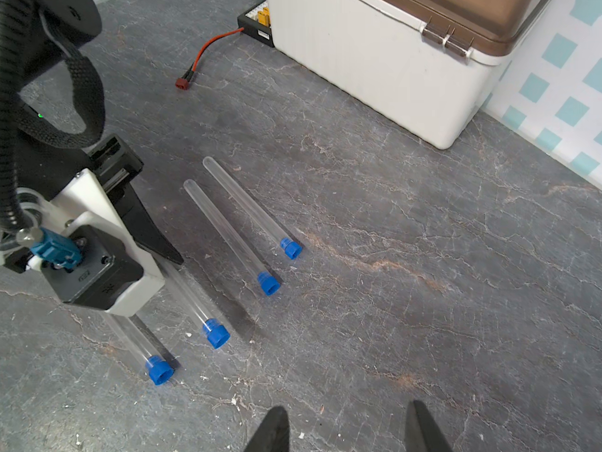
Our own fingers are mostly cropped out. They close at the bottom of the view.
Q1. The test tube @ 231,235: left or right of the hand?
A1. Left

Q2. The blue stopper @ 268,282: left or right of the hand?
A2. Left

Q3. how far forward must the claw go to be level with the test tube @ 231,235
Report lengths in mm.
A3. Approx. 241 mm

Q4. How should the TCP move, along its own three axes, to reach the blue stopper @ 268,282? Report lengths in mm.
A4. 76 mm to the left, 72 mm down, 199 mm forward

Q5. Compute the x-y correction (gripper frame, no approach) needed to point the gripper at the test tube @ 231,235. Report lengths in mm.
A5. 121 mm to the left, 44 mm down

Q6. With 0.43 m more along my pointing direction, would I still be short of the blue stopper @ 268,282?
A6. No

